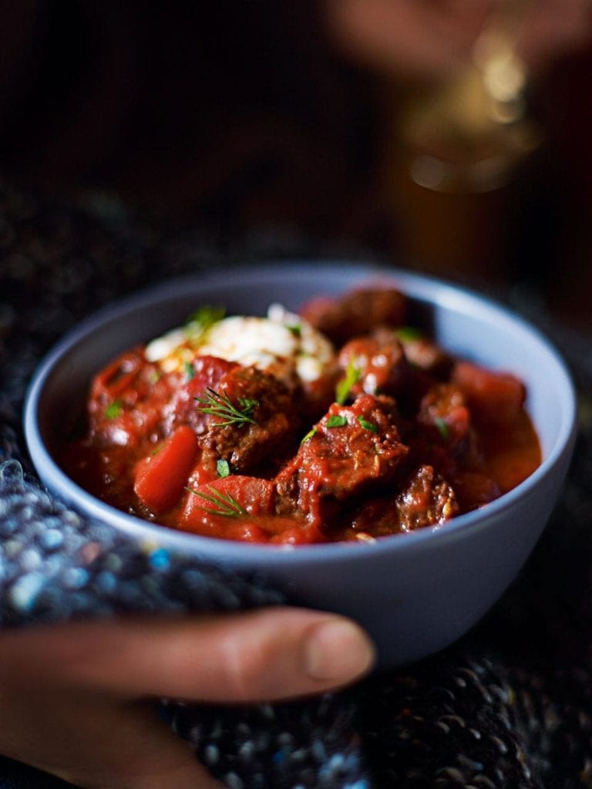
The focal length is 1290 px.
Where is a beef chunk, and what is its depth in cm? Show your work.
Pixel: (343, 457)
Endpoints: (287, 505), (393, 412)
Apparent size = √((393 - 287)² + (505 - 412)²) = 141 px
True size ≈ 3.7 cm
Depth = focal length × true size / apparent size = 1290 × 3.7 / 141 = 33.9 cm
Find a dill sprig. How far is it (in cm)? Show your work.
Pixel: (220, 503)
Endpoints: (186, 487), (247, 514)
Apparent size = √((247 - 186)² + (514 - 487)²) = 67 px
True size ≈ 1.7 cm
Depth = focal length × true size / apparent size = 1290 × 1.7 / 67 = 32.7 cm
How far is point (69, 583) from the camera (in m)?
0.297
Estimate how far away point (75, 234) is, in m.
0.458
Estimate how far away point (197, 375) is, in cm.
36.6
